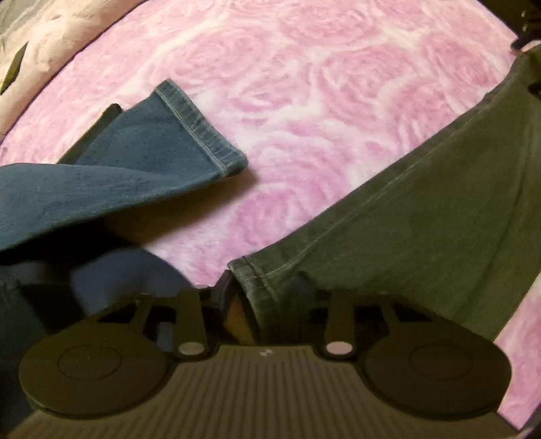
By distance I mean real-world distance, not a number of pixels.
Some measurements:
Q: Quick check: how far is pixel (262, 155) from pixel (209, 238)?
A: 0.068 meters
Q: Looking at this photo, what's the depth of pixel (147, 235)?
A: 0.176 meters
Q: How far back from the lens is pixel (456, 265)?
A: 0.126 meters
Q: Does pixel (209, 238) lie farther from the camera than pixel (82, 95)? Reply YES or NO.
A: NO
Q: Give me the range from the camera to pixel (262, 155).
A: 0.174 meters
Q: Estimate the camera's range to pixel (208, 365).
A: 0.055 meters
